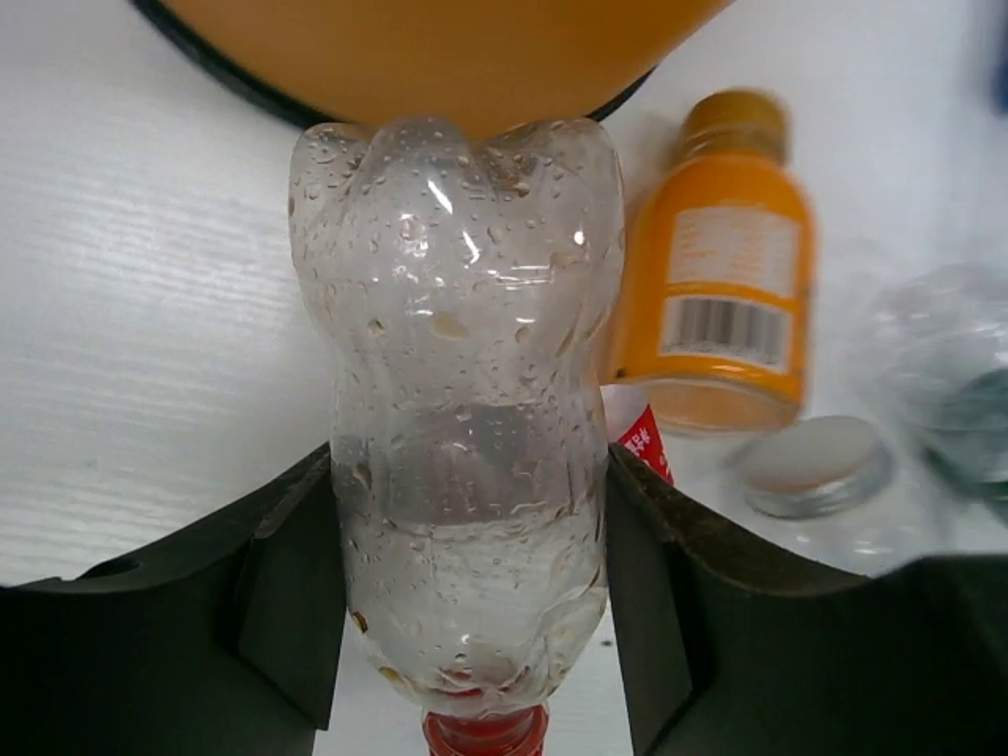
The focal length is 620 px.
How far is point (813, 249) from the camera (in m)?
0.194
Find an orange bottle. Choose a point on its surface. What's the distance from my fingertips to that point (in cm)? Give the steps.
Where the fingertips would meet: at (484, 454), depth: about 14.9 cm
Orange bottle: at (712, 311), depth: about 17.8 cm
Forward = object depth - fingertip depth = 17.8 - 14.9 = 2.9 cm
Right of the fingertips: about 6.5 cm
Down from the fingertips: about -3.8 cm
Total distance = sqrt(forward^2 + right^2 + down^2) = sqrt(2.9^2 + 6.5^2 + (-3.8)^2) = 8.1 cm
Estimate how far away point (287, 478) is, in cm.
11.7
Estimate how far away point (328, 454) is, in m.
0.132
